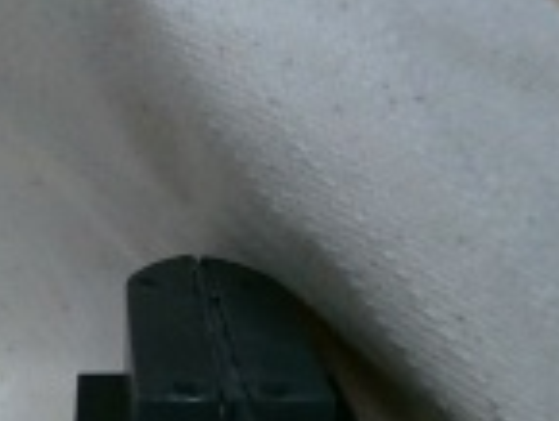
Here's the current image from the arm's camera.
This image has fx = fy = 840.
<question>Tell me by how much point (356, 380) is farther from the camera than point (291, 415).</question>
<answer>roughly 2.1 centimeters</answer>
<question>depth of point (271, 330)</question>
<answer>roughly 9.5 centimeters</answer>
<question>Check: point (321, 148) nearer than 3.9 centimeters to camera? True or false?</question>
<answer>false</answer>
<question>At what distance from the camera does point (244, 71) appear?</question>
<answer>roughly 9.4 centimeters</answer>
<question>How far away does point (298, 106) sit from the point where this was shot?</question>
<answer>roughly 9.4 centimeters</answer>
<question>What's the depth to point (167, 345)?</question>
<answer>roughly 9.0 centimeters</answer>
